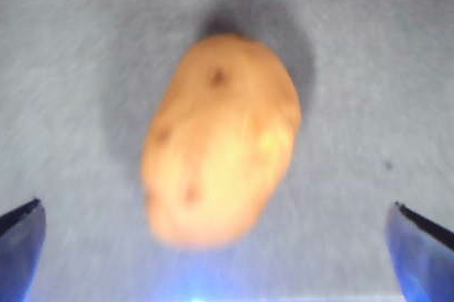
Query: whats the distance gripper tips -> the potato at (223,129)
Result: approx 64 mm
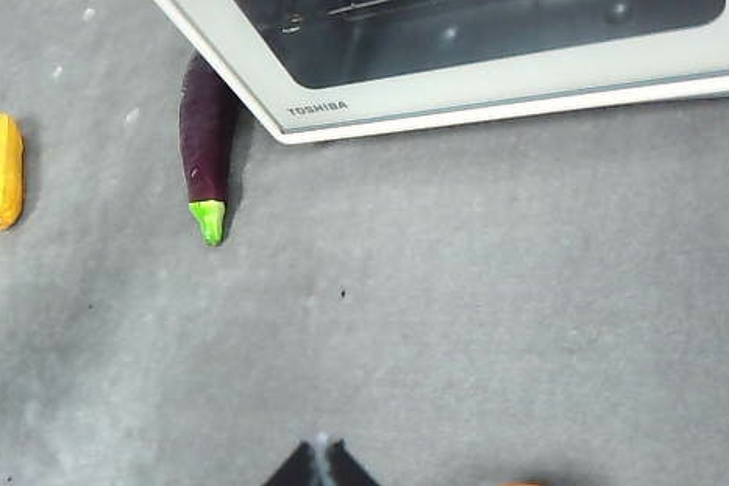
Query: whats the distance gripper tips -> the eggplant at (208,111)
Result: approx 416 mm
